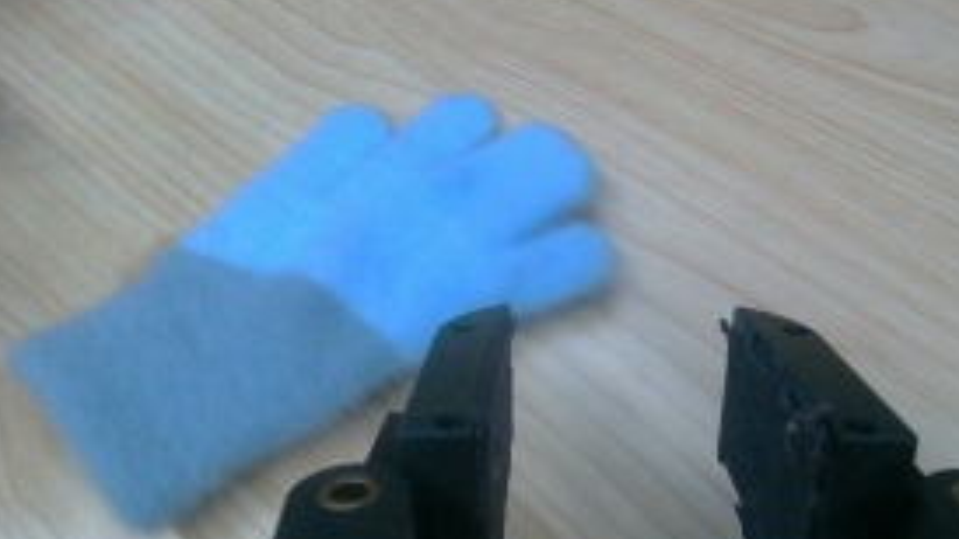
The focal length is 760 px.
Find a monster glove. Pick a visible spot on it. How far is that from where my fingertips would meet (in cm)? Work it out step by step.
Where the fingertips would meet: at (604, 383), depth ≈ 11.2 cm
Monster glove: at (404, 225), depth ≈ 17.5 cm
Ahead = object depth - fingertip depth = 17.5 - 11.2 = 6.3 cm
Right of the fingertips ≈ -4.1 cm
Down from the fingertips ≈ -3.2 cm
Straight-line distance = √(ahead² + right² + down²) = √(6.3² + (-4.1)² + (-3.2)²) = 8.2 cm
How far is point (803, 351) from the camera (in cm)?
8.6
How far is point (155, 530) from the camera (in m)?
0.147
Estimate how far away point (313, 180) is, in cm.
19.0
